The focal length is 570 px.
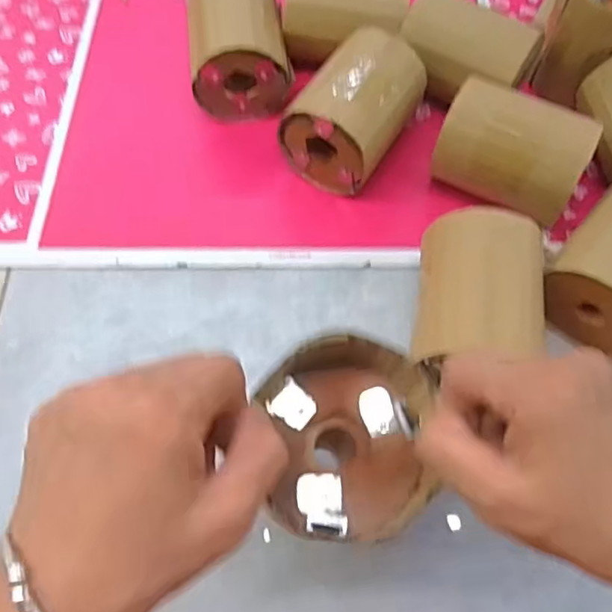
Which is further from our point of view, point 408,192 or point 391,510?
point 408,192

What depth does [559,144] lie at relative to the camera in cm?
41.7

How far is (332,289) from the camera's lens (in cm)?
45.9

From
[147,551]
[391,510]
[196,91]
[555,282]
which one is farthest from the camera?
[196,91]

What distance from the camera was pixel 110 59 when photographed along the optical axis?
1.878ft

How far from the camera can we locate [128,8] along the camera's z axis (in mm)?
607

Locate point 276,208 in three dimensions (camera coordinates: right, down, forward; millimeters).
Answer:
(-26, -87, 503)

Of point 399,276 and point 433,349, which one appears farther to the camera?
point 399,276

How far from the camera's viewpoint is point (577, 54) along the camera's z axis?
50.1 centimetres

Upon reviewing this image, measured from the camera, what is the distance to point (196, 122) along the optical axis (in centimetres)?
54.0

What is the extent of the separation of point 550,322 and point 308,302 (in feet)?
0.623

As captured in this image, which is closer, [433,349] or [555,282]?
[433,349]

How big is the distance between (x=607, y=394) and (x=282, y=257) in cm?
30.5

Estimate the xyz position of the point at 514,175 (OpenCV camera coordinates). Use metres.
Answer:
(0.161, -0.101, 0.436)

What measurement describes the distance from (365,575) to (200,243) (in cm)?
28.5

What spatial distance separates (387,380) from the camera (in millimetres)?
281

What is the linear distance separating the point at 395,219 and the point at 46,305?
29.2cm

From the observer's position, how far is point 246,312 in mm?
450

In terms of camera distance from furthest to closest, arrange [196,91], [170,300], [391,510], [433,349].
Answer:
[196,91] → [170,300] → [433,349] → [391,510]

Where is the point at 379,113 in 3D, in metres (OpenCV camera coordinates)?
(0.057, -0.151, 0.443)

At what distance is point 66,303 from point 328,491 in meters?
0.284

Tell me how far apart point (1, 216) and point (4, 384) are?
6.13 inches

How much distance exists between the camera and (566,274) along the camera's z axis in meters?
0.396
